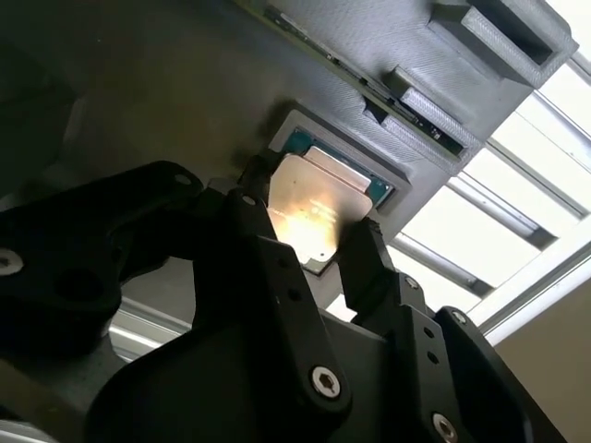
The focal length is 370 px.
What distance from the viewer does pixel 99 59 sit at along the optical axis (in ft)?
0.427

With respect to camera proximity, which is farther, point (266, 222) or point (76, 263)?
point (266, 222)

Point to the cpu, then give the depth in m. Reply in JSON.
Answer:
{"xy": [319, 197], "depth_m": 0.141}

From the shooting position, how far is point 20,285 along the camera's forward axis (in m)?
0.057

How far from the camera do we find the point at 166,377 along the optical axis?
0.059 meters

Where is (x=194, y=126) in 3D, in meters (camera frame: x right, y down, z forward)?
(-0.039, -0.037, 0.143)

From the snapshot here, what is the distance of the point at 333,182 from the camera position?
14.1cm

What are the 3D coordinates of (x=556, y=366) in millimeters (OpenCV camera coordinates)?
(187, 105, 259)

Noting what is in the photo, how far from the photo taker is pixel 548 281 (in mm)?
198

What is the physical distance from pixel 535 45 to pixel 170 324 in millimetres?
210

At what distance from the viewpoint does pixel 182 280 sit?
0.185 metres

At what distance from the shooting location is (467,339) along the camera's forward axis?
102 millimetres

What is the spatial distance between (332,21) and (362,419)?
0.120 m

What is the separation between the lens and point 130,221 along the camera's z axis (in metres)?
0.088

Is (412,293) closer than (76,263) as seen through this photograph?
No

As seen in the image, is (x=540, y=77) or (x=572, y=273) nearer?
(x=540, y=77)

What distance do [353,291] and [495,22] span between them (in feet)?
0.323

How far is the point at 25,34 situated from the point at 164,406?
0.138 metres
